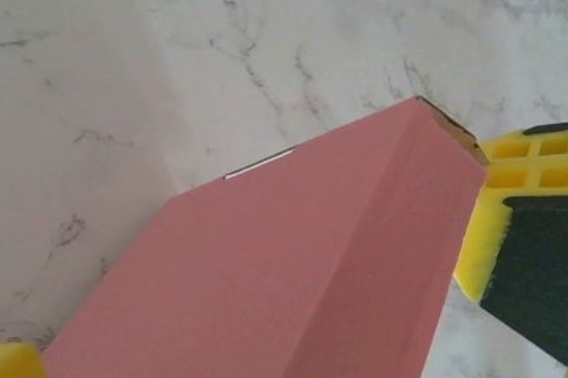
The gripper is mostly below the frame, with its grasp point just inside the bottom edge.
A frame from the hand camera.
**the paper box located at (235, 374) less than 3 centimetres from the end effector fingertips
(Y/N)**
Y.

